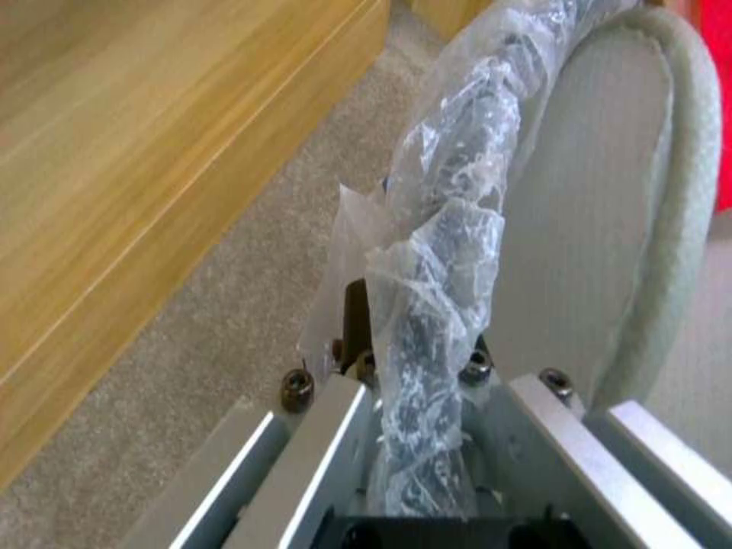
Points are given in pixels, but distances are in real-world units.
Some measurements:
A straight line from the spot at column 366, row 109 to the spot at column 560, row 439 would be 0.454 meters long.
A straight line from the spot at column 113, row 404 to the spot at column 149, row 347 would be 0.047 meters long.
A straight line from the spot at column 82, row 60 to the spot at column 167, row 63 would be 0.075 meters long.
Looking at the spot at column 149, row 347 and the spot at column 366, row 109, the camera sits closer to the spot at column 149, row 347.
From where the picture was taken, the spot at column 560, row 439 is about 0.073 meters away.
The picture puts the spot at column 93, row 248 at a depth of 0.287 meters.
